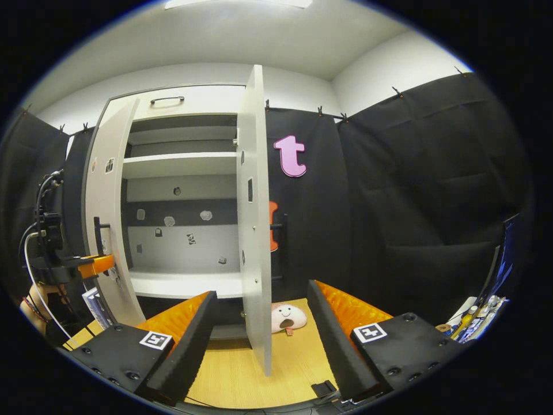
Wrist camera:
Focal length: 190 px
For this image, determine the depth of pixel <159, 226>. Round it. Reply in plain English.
From the viewpoint of this photo, pixel <159, 226> is 43 cm away.

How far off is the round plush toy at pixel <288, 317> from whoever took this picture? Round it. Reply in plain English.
The estimated depth of the round plush toy at pixel <288, 317> from the camera is 44 cm.

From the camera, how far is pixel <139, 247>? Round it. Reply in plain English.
From the lens, pixel <139, 247> is about 41 cm away.

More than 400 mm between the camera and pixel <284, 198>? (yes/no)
yes

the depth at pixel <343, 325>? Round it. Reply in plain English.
The range from the camera to pixel <343, 325> is 8 cm.

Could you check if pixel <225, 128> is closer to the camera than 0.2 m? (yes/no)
no

